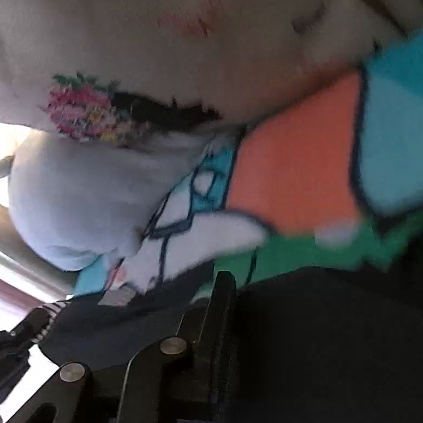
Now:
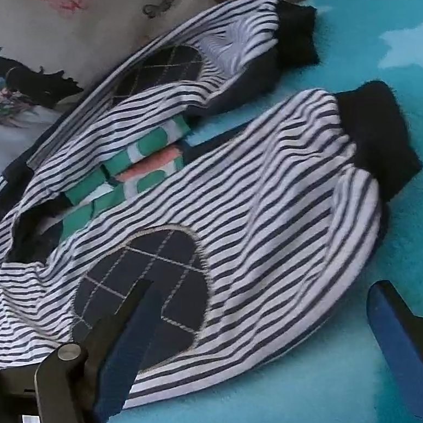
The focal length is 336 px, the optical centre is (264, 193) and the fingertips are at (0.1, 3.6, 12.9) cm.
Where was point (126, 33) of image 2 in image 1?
[276, 54]
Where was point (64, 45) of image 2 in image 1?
[198, 72]
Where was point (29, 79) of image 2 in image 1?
[159, 111]
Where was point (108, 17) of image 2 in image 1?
[250, 36]
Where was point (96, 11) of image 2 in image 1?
[233, 31]
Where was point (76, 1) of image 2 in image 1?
[205, 22]
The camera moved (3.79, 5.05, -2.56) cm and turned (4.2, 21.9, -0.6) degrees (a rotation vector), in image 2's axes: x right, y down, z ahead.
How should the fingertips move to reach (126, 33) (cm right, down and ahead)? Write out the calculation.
In image 1: (276, 54)
Lens distortion: too large to triangulate
Depth ≈ 23.6 cm
Right of the camera ≈ -11.3 cm
Down from the camera ≈ -13.1 cm
Offset = (right, down, depth) - fingertips = (-11.3, -13.1, 23.6) - (0.1, 3.6, 12.9) = (-11.4, -16.7, 10.7) cm
Is that point where the fingertips would close? no
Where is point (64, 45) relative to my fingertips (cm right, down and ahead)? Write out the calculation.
In image 1: (198, 72)
Lens distortion: too large to triangulate
Depth ≈ 21.4 cm
Right of the camera ≈ -15.9 cm
Down from the camera ≈ -11.8 cm
Offset = (right, down, depth) - fingertips = (-15.9, -11.8, 21.4) - (0.1, 3.6, 12.9) = (-16.0, -15.4, 8.5) cm
Is that point where the fingertips would close? no
